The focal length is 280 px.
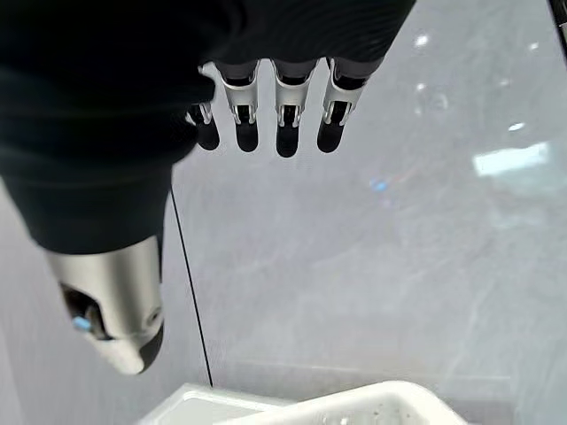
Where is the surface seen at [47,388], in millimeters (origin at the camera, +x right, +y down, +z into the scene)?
(-698, 510, 866)

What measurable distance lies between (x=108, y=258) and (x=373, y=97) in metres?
0.44

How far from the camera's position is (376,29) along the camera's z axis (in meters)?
0.07

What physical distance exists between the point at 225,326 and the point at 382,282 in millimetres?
313

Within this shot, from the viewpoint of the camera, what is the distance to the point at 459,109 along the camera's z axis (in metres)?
0.36

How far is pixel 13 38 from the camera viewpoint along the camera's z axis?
0.153 ft

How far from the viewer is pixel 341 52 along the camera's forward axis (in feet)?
0.27

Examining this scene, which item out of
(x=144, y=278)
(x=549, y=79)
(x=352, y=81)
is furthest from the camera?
(x=549, y=79)

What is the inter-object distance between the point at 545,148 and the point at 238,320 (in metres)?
0.53

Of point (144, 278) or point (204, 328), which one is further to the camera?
point (204, 328)

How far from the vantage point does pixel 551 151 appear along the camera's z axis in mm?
327

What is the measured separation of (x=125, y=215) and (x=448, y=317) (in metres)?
0.45

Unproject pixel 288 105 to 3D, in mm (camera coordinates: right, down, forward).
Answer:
(10, -62, 144)

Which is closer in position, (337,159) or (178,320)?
(337,159)

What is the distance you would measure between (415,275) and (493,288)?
9.2 centimetres

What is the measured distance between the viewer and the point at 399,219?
0.41 meters

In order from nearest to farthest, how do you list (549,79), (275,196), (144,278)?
(144,278) < (549,79) < (275,196)

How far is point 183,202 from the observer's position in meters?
0.57

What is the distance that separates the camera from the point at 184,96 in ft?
0.20

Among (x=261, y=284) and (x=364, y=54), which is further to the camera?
(x=261, y=284)

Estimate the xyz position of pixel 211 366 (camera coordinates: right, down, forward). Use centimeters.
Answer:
(-12.0, 28.9, 57.4)

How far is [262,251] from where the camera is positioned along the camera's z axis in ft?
1.67

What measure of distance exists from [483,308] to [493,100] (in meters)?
0.27
